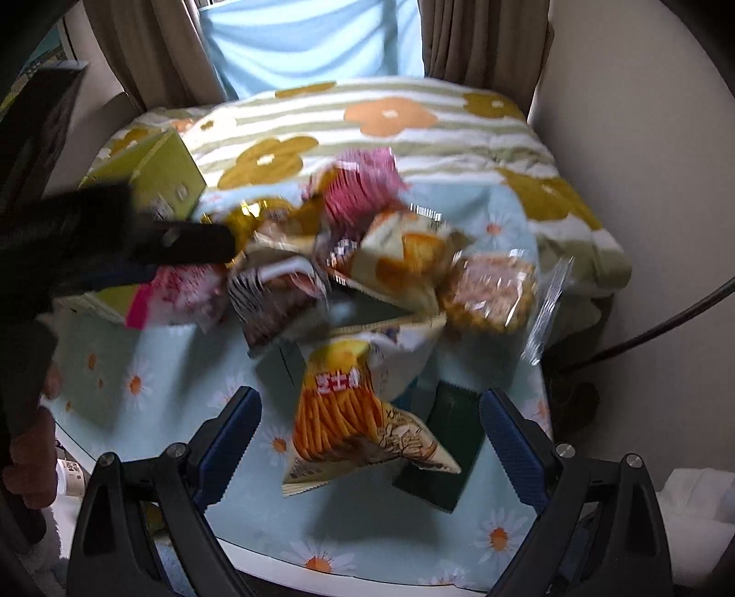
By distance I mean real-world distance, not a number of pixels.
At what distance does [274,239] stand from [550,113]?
44.02 inches

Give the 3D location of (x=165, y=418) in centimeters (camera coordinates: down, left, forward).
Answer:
(9.9, 19.2, 20.4)

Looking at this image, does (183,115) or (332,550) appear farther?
(183,115)

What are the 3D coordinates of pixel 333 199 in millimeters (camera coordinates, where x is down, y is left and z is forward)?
(-101, 31, 238)

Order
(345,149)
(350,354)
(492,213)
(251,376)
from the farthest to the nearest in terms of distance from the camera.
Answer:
(345,149), (492,213), (251,376), (350,354)

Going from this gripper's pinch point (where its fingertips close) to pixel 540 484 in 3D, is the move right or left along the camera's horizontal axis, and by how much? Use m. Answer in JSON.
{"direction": "right", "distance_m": 0.049}

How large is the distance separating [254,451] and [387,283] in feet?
0.537

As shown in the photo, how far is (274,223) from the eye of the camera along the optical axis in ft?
0.596

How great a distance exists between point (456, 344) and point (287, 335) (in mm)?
128

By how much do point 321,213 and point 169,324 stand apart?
6.34 inches

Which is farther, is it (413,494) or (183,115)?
(183,115)

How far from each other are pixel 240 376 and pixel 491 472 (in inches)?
8.32

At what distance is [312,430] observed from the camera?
0.452ft

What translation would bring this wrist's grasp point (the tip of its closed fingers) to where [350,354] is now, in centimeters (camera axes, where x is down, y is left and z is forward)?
(-1.5, 1.0, 1.7)

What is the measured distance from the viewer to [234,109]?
79.3 centimetres

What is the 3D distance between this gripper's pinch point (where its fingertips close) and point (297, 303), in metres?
0.066

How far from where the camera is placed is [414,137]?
621 millimetres

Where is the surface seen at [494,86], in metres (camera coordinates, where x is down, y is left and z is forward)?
(-0.924, -0.513, 0.787)

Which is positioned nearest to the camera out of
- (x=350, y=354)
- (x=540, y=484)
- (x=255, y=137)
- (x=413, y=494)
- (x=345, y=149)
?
(x=540, y=484)

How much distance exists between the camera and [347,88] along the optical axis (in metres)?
0.762

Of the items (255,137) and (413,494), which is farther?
(255,137)

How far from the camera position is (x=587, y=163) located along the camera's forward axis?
0.545 meters

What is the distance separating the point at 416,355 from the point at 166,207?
1.066ft

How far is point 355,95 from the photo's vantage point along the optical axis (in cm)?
73.7

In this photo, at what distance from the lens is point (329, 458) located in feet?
0.433

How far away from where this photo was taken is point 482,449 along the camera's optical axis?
0.179 metres

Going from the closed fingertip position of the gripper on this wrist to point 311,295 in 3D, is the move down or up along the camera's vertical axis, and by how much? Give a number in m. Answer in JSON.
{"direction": "up", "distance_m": 0.046}
